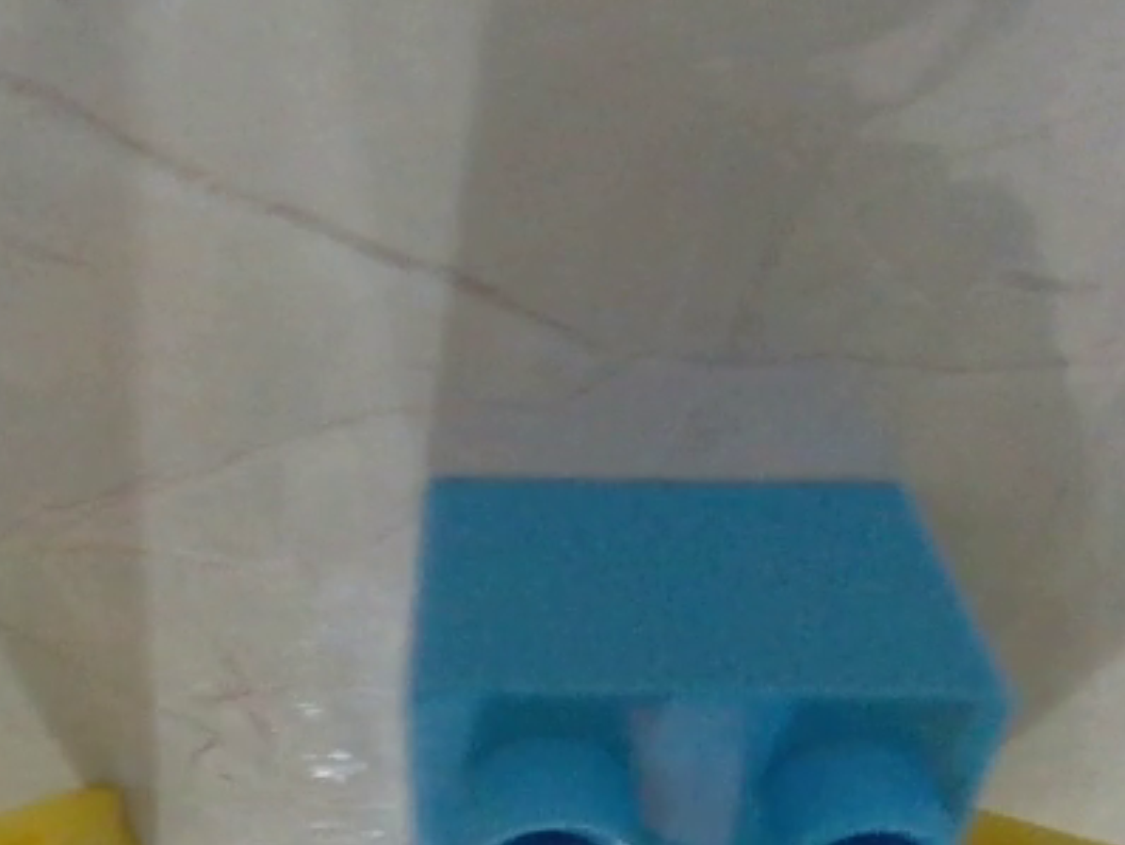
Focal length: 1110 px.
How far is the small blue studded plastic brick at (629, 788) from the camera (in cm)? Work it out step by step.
Physical size ~ 3.0 cm
Edge pixels: (414, 788), (976, 788)
Size in the image = 976 - 414 = 562 px
Depth = focal length * physical size / size in the image = 1110 * 3.0 / 562 = 5.9 cm
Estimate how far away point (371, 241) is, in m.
0.062
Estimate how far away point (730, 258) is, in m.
0.063
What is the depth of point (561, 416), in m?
0.068
